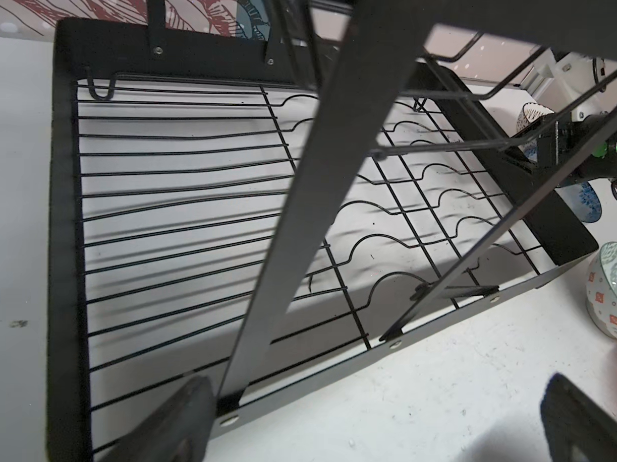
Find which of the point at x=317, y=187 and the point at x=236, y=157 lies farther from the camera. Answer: The point at x=236, y=157.
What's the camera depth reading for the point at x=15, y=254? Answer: 24.7 cm.
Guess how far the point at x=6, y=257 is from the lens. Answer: 24.6 cm.
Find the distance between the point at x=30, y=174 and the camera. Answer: 27.7 cm.
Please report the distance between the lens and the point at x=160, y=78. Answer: 32.5 cm.
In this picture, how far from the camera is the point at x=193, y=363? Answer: 23.4 cm.
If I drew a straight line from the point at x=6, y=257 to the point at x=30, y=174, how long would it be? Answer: 6.1 cm.
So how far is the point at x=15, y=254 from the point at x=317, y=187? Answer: 24.8 cm.
